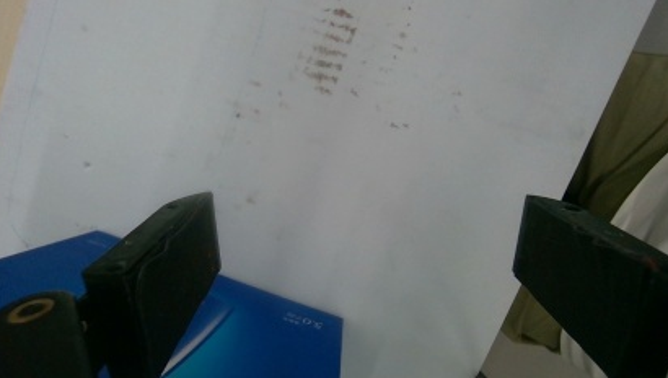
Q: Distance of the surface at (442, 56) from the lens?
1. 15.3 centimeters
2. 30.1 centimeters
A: 2
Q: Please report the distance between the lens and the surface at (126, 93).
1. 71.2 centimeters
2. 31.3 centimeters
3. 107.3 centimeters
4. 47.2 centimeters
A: 2
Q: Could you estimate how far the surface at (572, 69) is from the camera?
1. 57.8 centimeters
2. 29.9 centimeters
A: 2
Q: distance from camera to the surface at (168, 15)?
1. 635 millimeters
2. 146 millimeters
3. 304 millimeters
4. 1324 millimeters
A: 3
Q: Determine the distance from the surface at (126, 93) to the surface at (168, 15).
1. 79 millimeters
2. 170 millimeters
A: 1
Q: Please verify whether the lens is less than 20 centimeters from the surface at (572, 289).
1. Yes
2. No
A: 1
